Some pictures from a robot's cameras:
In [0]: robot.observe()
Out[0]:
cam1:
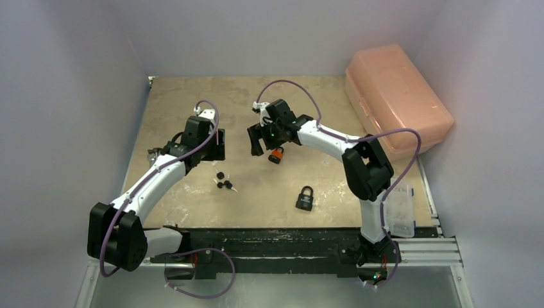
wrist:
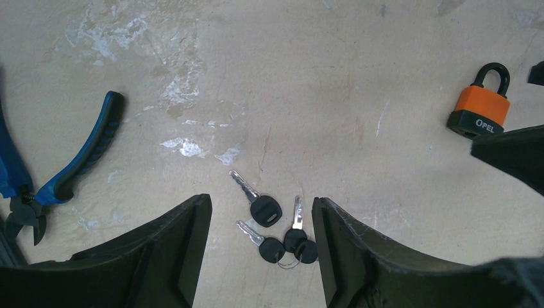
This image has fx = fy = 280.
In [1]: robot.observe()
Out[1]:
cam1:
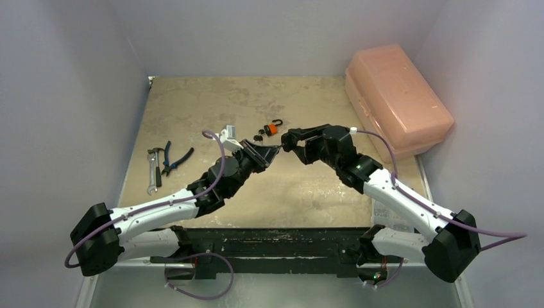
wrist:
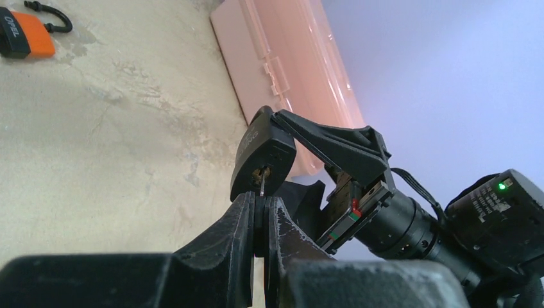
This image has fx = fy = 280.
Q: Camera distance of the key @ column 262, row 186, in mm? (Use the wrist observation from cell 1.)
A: 173 millimetres
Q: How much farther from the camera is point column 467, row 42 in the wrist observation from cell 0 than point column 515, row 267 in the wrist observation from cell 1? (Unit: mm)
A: 54 millimetres
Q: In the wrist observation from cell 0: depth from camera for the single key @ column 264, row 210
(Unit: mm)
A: 257 millimetres
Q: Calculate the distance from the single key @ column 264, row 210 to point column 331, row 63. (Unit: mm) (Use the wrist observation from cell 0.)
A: 149 millimetres
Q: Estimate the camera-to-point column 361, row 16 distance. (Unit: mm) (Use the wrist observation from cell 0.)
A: 251 millimetres
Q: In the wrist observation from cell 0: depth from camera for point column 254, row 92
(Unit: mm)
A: 251 millimetres
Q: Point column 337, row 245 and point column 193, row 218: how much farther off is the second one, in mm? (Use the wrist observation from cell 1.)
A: 202 millimetres
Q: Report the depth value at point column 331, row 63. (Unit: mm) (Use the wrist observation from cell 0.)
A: 254 millimetres
